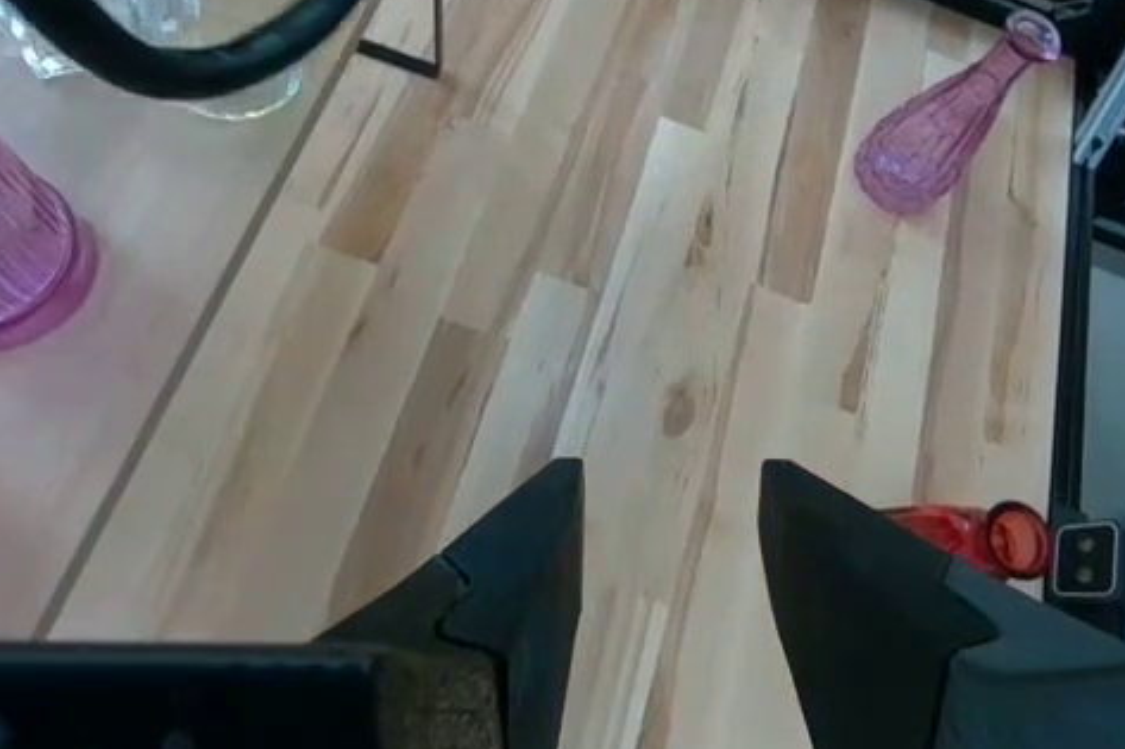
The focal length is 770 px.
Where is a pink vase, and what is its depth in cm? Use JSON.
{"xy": [921, 143], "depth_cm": 51.2}
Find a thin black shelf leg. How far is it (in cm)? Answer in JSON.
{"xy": [424, 67], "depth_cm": 50.4}
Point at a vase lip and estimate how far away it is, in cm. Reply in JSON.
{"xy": [1031, 36], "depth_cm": 41.7}
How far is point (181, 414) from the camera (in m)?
0.407
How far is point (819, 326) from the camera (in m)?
0.503
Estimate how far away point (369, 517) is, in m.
0.410
